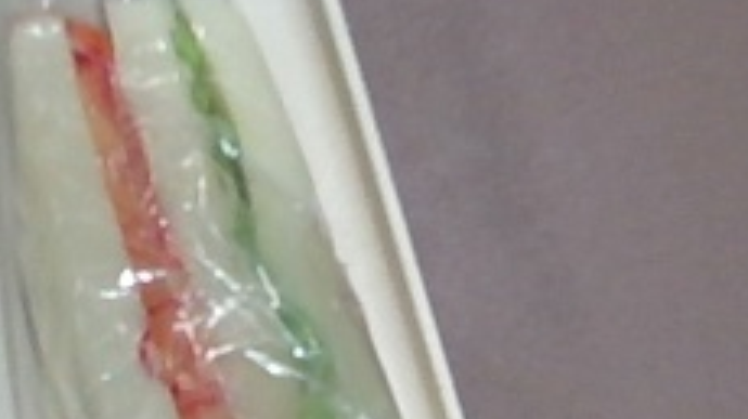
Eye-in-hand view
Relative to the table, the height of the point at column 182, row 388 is 3 cm.
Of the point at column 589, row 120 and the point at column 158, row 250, the point at column 589, row 120 is lower.
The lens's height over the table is 26 cm.
